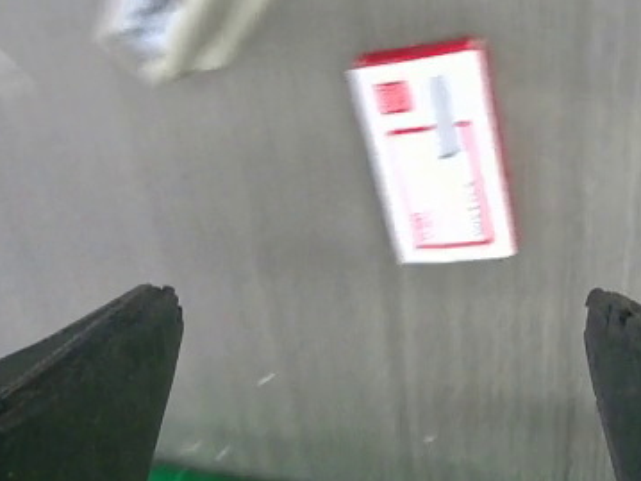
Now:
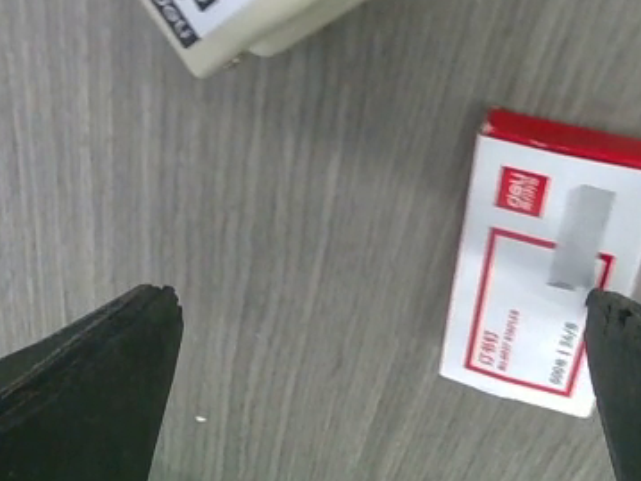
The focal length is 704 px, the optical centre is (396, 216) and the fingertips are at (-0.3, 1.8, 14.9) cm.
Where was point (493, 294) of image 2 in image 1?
[408, 180]
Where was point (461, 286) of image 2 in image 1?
[385, 183]
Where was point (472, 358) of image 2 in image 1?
[416, 239]
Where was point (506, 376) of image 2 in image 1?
[443, 243]
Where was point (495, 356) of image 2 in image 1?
[430, 230]
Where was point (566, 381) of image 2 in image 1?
[486, 230]
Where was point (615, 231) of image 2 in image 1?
[458, 102]
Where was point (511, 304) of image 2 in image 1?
[422, 184]
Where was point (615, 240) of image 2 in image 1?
[462, 108]
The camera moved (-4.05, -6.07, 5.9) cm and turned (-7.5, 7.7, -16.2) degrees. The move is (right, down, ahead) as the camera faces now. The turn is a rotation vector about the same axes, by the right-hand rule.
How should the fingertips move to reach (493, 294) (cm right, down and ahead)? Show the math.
Same point in image 1: (408, 180)
Lens distortion: small
Corrected for the turn = (408, 180) rotated by (7.5, -7.7, 16.2) degrees = (337, 78)
Parallax in y = 78 − 294 = -216 px
Pixels from centre = 78 − 216 = -138 px
Depth = (focal length × move down − pixels from centre × move ahead) / parallax = (704 × (-6.07) − (-138) × 5.9) / (-216) = (-4273.28 − (-814.2)) / (-216) = -3459.08 / (-216) = 16.0 cm
Right of the camera = (x − centre x) × depth / focal length = (493 − 396) × 16.0 / 704 = 2.2 cm
Down from the camera = (y − centre y) × depth / focal length = (294 − 216) × 16.0 / 704 = 1.8 cm
From the fingertips = (right, down, depth) − fingertips = (2.2, 1.8, 16.0) − (-0.3, 1.8, 14.9) = (2.5, 0.0, 1.1) cm
Between the fingers? maybe
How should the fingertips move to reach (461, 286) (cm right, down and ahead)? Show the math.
Same point in image 1: (385, 183)
Lens distortion: small
Corrected for the turn = (385, 183) rotated by (7.5, -7.7, 16.2) degrees = (313, 74)
Parallax in y = 74 − 286 = -212 px
Pixels from centre = 74 − 216 = -142 px
Depth = (focal length × move down − pixels from centre × move ahead) / parallax = (704 × (-6.07) − (-142) × 5.9) / (-212) = (-4273.28 − (-837.8)) / (-212) = -3435.48 / (-212) = 16.2 cm
Right of the camera = (x − centre x) × depth / focal length = (461 − 396) × 16.2 / 704 = 1.5 cm
Down from the camera = (y − centre y) × depth / focal length = (286 − 216) × 16.2 / 704 = 1.6 cm
From the fingertips = (right, down, depth) − fingertips = (1.5, 1.6, 16.2) − (-0.3, 1.8, 14.9) = (1.8, -0.2, 1.3) cm
Between the fingers? maybe
